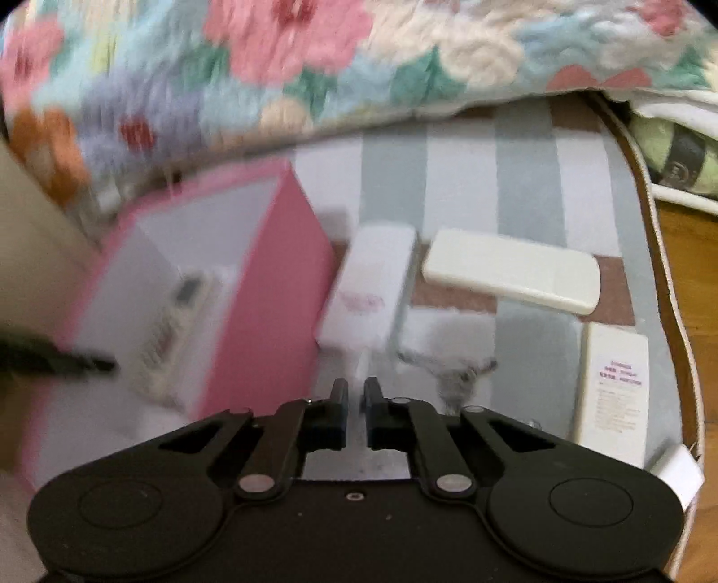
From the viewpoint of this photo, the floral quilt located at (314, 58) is 23 cm away.
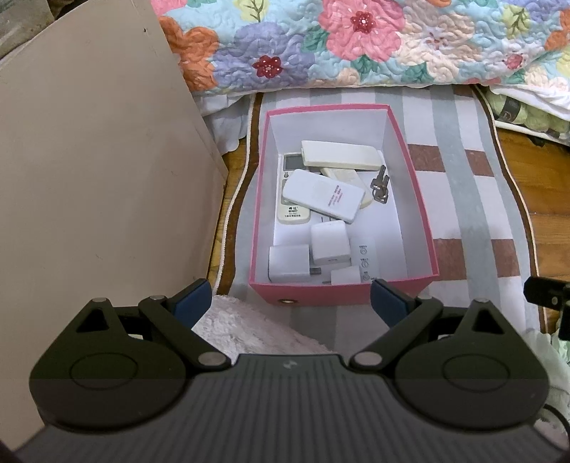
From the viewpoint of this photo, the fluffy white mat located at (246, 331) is 22 cm away.
